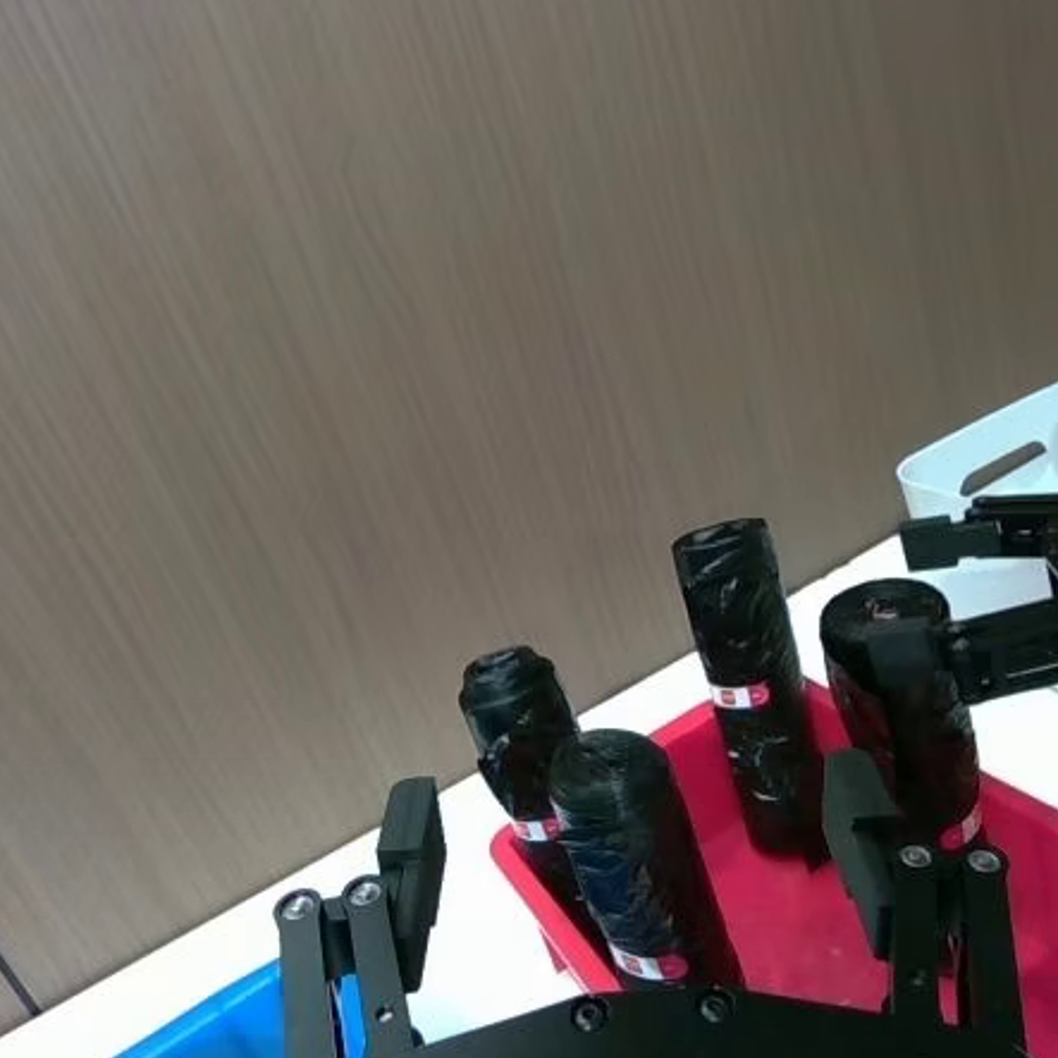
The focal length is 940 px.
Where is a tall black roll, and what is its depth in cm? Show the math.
Location: (629, 839)
Edge pixels: (581, 887), (698, 846)
Apparent size = sqrt((698 - 581)**2 + (887 - 846)**2) = 124 px
Real size ~ 4.1 cm
Distance from the camera = focal length * real size / apparent size = 940 * 4.1 / 124 = 31.1 cm
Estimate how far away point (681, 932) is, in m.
0.307
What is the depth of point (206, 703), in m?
0.530
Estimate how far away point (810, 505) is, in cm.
70.3
